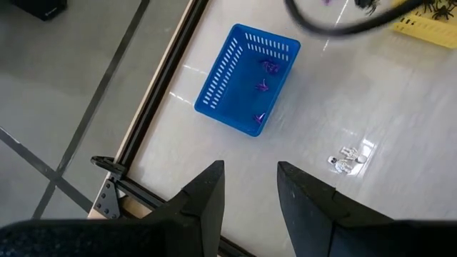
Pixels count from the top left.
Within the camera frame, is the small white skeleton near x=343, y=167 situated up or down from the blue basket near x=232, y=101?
Down
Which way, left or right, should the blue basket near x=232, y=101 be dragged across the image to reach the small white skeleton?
Right
